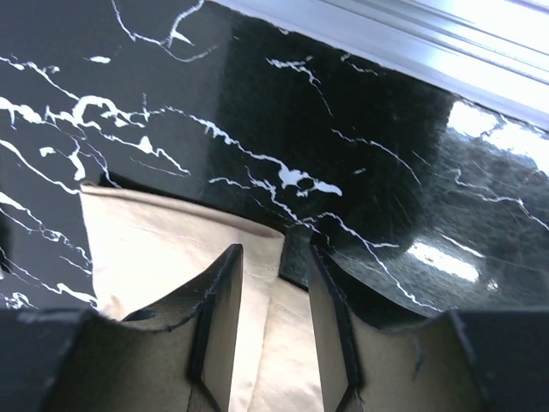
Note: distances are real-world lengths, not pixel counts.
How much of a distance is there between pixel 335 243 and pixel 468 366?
11.4cm

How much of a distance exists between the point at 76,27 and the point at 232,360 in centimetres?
14.8

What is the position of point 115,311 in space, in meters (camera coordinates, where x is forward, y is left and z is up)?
(0.218, 0.106, -0.066)

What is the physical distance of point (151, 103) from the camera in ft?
0.472

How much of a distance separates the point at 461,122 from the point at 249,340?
151 millimetres

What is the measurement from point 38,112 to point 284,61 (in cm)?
13.3

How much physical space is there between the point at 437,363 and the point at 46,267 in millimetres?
267

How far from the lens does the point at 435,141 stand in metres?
0.114

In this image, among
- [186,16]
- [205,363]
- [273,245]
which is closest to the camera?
[205,363]

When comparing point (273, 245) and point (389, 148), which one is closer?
point (389, 148)

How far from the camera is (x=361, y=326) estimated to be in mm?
65

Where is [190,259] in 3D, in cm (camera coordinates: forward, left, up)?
(17.4, 4.5, -2.6)

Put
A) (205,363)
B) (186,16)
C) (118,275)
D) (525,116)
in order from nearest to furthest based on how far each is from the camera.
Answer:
(205,363)
(525,116)
(186,16)
(118,275)

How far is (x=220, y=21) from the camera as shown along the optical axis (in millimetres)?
119

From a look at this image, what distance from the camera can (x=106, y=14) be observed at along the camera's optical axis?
13.2 cm

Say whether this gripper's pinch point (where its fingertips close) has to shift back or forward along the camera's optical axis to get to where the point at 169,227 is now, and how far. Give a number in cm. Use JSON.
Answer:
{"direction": "forward", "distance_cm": 2.1}

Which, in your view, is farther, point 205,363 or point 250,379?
point 250,379

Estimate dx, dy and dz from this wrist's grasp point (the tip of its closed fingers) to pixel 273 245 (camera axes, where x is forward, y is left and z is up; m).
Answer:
(0.004, 0.000, 0.003)

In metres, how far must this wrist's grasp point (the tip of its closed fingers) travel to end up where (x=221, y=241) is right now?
0.028

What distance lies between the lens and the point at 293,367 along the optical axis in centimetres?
19.0

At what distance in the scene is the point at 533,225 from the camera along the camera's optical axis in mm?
116

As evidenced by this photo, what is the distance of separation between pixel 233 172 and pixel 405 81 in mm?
75

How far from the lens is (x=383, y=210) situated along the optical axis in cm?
13.1

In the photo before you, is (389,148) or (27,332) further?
(389,148)

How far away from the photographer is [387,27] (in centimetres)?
10.4

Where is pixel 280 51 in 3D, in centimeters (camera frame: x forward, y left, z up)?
(11.7, -0.1, 5.5)

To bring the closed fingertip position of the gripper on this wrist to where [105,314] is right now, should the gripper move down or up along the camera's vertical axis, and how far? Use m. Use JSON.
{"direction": "down", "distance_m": 0.051}
